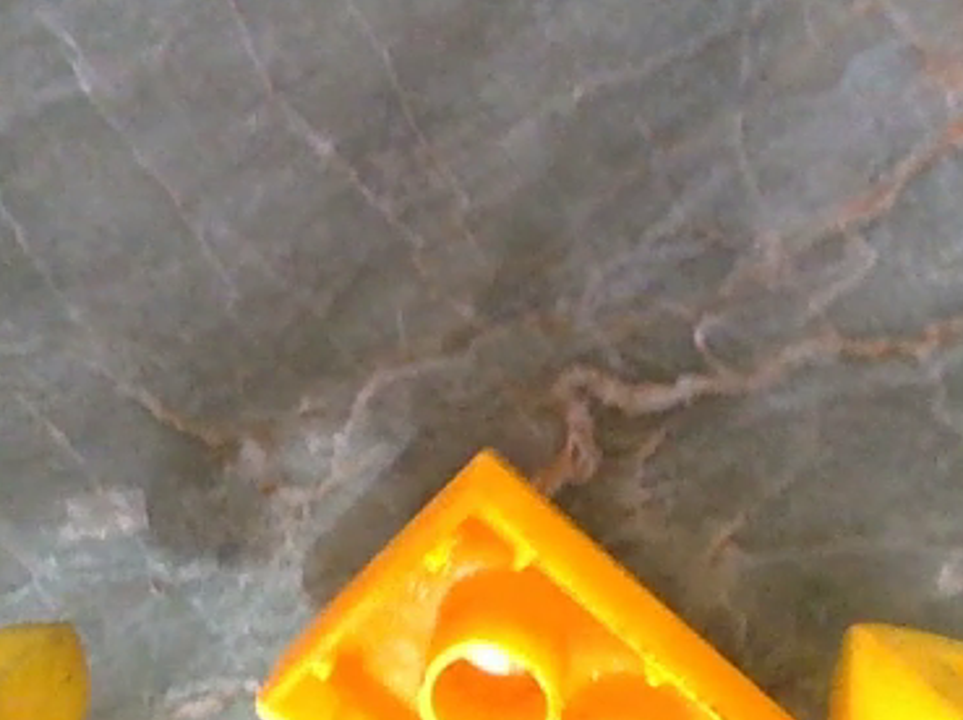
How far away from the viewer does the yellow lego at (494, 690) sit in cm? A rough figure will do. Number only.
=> 10
